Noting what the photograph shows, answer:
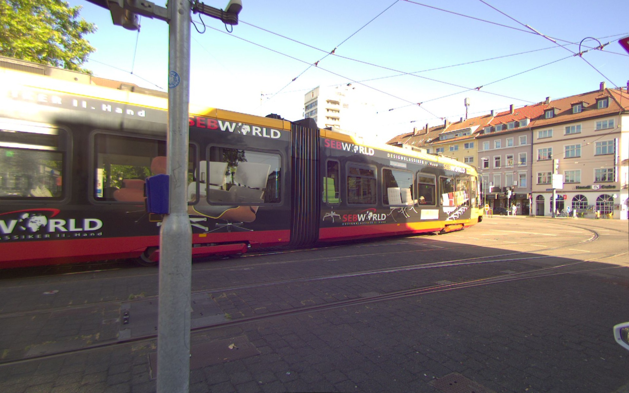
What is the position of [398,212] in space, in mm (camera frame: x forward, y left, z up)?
(11501, -2923, -463)

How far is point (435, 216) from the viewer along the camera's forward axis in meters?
13.3

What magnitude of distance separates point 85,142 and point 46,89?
936mm

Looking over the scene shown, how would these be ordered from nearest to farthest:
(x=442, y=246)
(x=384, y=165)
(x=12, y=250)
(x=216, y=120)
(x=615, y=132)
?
(x=12, y=250) < (x=216, y=120) < (x=442, y=246) < (x=384, y=165) < (x=615, y=132)

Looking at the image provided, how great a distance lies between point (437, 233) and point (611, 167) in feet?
159

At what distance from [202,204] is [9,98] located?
3382mm

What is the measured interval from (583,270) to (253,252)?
7.23 metres

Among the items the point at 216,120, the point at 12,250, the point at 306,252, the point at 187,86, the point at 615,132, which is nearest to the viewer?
the point at 187,86

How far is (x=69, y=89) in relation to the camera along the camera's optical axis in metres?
5.46

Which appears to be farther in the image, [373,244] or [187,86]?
[373,244]

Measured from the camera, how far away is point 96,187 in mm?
5645

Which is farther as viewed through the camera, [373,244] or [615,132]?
[615,132]

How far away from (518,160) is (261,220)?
6212 centimetres

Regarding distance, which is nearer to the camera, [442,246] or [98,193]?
[98,193]

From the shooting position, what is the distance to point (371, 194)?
11.5m

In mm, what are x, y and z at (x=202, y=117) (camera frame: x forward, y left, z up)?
(6844, 2417, 1657)

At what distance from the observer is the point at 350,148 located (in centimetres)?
958

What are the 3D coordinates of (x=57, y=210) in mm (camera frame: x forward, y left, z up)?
(5338, 4287, -188)

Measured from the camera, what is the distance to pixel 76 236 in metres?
5.51

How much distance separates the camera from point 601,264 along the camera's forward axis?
7.30 meters

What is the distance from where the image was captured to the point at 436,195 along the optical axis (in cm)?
1356

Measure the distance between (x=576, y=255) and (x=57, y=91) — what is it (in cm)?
1210

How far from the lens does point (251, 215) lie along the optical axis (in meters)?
7.43
